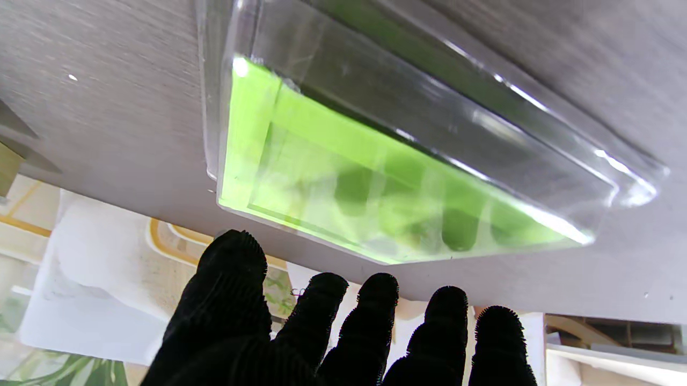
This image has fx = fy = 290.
1. How far is point <106, 82> from me, looking through this camera? Measure in millimetres. Roughly is fine. Format: JSON
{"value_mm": 131}
2. Please tell me the depth of point <286, 305> as seen from the camera. Measure in millimetres. Roughly is fine. Format: JSON
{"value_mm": 540}
3. How far apart are point <353, 34> and point <106, 82> in real space, point to point? Measure in millimetres. Roughly is fine. Format: JSON
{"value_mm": 122}
4. Determine whether point <335, 48> is positioned farther from the camera than point <188, 138>. Format: JSON
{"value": false}
5. Taking 28 millimetres as the threshold, is point <608, 64> beyond it from the camera? Format: JSON
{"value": true}
6. Camera-to-point <542, 103> range? Measure in millimetres. Roughly is fine. Format: JSON
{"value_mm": 80}
7. Check whether the distance from the camera to point <353, 34> is below 33 millimetres. Format: JSON
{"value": false}
8. Point <188, 138> to point <542, 103>, how far? Measure in millimetres. Roughly is fine. Format: JSON
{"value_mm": 166}
